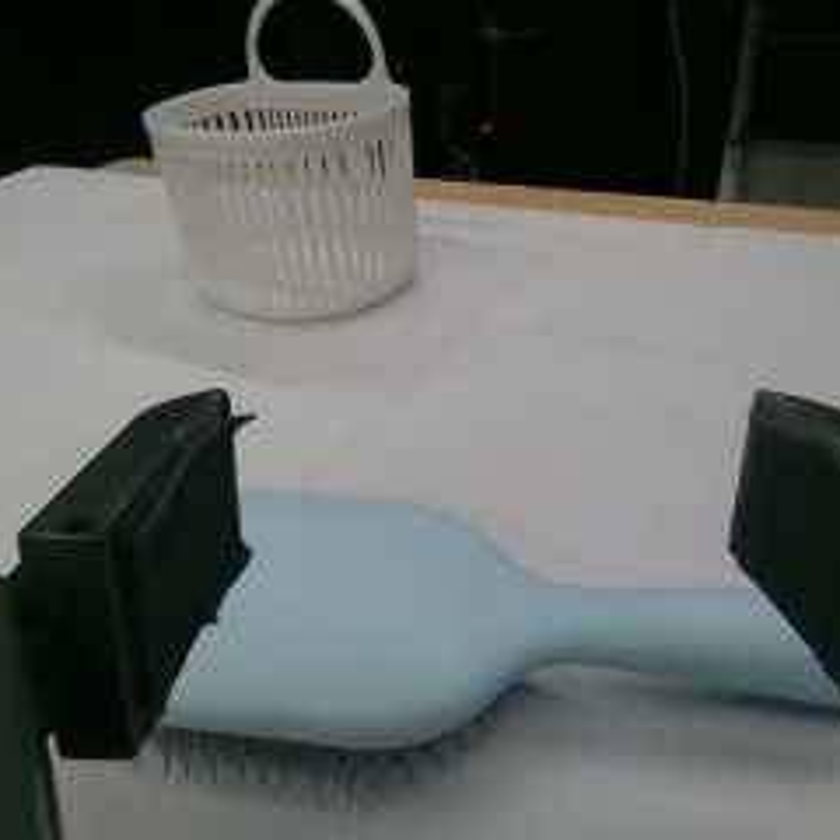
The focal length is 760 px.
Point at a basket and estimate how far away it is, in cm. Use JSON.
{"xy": [285, 152], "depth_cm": 31.8}
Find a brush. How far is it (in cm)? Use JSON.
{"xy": [372, 638], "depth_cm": 16.4}
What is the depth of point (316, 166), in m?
0.326
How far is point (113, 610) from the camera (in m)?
0.067
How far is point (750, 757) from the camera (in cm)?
17.2
